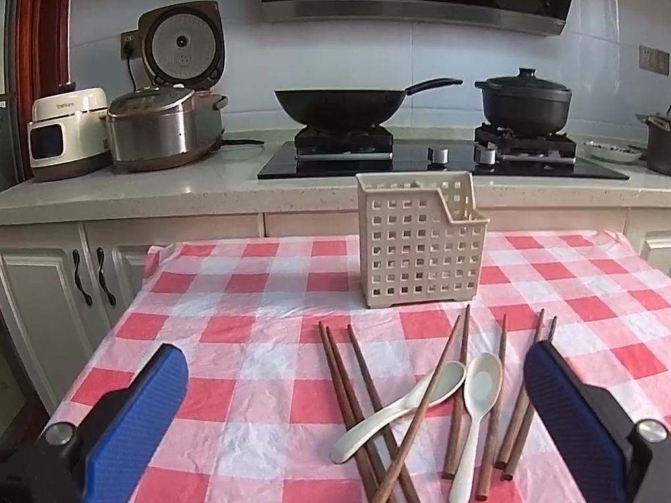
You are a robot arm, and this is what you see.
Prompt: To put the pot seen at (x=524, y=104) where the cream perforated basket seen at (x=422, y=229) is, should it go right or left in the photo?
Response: left

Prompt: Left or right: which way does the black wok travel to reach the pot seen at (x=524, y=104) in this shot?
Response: right

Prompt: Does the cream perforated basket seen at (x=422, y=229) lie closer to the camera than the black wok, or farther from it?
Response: closer

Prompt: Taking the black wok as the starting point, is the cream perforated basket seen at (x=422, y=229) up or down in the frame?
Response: down

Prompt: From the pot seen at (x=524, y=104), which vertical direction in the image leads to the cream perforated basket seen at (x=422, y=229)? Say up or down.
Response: down

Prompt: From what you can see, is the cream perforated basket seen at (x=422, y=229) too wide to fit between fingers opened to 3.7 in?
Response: yes

